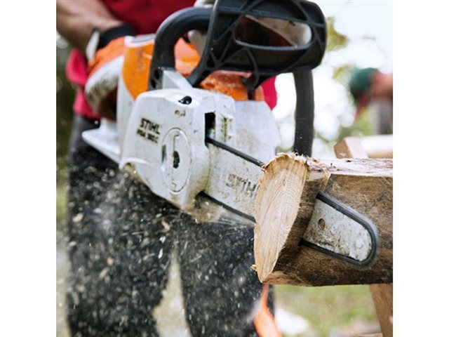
A gripper closing on the white chainsaw cover @ 175,140 needs an opening of about 0.12 m.
The z-distance from the camera to the white chainsaw cover @ 175,140 is 1.36 m.
The distance from the camera to the work glove @ 105,69 is 1.60 m.
Measured in 3D, the distance from the white chainsaw cover @ 175,140 to the work glove @ 105,69 is 0.29 m.
